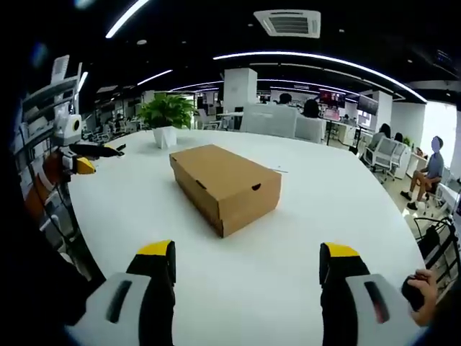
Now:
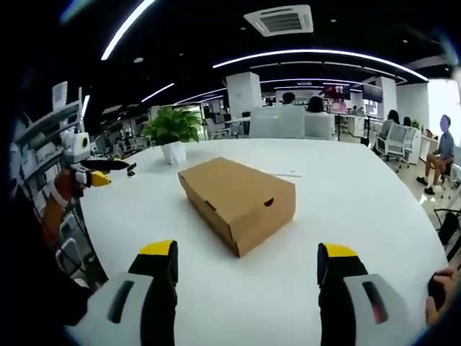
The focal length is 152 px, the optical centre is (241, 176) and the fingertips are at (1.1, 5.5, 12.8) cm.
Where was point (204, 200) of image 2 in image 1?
[194, 179]
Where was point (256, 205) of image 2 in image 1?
[244, 188]
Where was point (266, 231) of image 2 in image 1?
[250, 215]
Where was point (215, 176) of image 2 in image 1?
[206, 160]
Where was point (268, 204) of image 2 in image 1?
[255, 188]
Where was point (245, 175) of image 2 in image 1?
[236, 162]
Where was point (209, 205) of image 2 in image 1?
[200, 184]
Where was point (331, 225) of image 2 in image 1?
[313, 220]
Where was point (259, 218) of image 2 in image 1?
[246, 200]
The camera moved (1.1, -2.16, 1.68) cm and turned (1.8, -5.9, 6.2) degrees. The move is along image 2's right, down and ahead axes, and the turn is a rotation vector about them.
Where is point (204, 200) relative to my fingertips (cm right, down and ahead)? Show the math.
Same point in image 1: (194, 179)
Lens distortion: small
With the camera's turn undone = (194, 179) rotated by (-1.8, 5.9, -6.2) degrees = (211, 188)
Shift in y = 188 - 200 = -12 px
Pixels from centre = 188 - 176 = 12 px
Depth = (focal length * move down - pixels from centre * move ahead) / shift = (152 * (-2.16) - 12 * 1.68) / (-12) = (-328.32 - 20.16) / (-12) = -348.48 / (-12) = 29.0 cm
Right of the camera ≈ -7.4 cm
Down from the camera ≈ 4.6 cm
From the fingertips = (right, down, depth) - fingertips = (-7.4, 4.6, 29.0) - (1.1, 5.5, 12.8) = (-8.5, -0.9, 16.2) cm
Between the fingers? no
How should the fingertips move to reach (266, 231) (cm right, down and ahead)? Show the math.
Same point in image 1: (250, 215)
Lens distortion: too large to triangulate
Depth ≈ 27.4 cm
Right of the camera ≈ 4.7 cm
Down from the camera ≈ 10.5 cm
From the fingertips = (right, down, depth) - fingertips = (4.7, 10.5, 27.4) - (1.1, 5.5, 12.8) = (3.6, 5.0, 14.6) cm
Between the fingers? no
